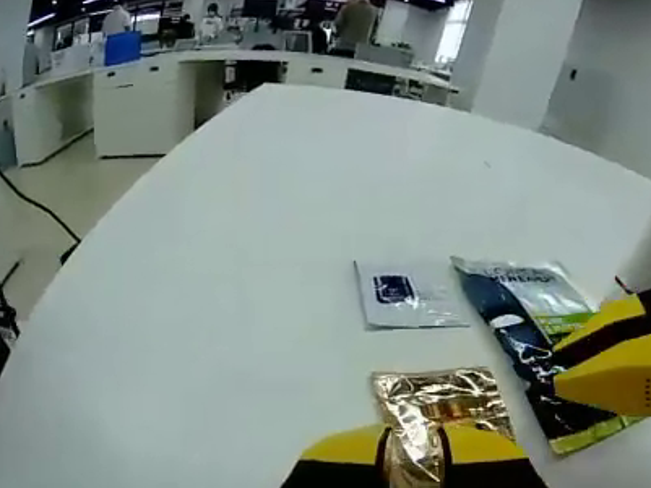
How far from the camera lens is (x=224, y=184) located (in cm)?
31.3

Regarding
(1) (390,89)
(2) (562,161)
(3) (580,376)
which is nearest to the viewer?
(3) (580,376)

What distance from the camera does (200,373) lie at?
146 millimetres

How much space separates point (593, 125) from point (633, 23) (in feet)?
3.675

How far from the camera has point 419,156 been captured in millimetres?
442

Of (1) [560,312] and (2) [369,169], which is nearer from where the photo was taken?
(1) [560,312]

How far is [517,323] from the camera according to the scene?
0.181 meters

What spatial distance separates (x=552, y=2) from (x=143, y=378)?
297.0 centimetres

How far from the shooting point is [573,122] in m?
2.411

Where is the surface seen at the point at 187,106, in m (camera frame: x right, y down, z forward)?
(-1.066, -1.003, 2.255)

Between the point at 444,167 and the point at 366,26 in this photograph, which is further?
the point at 366,26

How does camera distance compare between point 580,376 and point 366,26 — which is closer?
point 580,376

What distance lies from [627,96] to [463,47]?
4.780 ft

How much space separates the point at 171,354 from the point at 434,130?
0.598 m

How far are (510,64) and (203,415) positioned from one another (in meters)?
2.742

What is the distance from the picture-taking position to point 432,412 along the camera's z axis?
135 mm

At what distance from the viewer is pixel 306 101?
68.6 centimetres

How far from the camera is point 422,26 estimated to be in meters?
4.550

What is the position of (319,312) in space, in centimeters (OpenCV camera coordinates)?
(-0.4, 3.7, 18.7)

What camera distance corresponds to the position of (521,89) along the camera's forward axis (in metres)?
2.121

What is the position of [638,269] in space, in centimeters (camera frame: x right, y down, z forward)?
(21.3, 1.4, 16.3)

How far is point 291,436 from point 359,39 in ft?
12.394

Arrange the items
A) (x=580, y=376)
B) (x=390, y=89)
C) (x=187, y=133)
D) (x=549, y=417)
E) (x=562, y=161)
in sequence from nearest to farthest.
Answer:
(x=580, y=376)
(x=549, y=417)
(x=562, y=161)
(x=187, y=133)
(x=390, y=89)
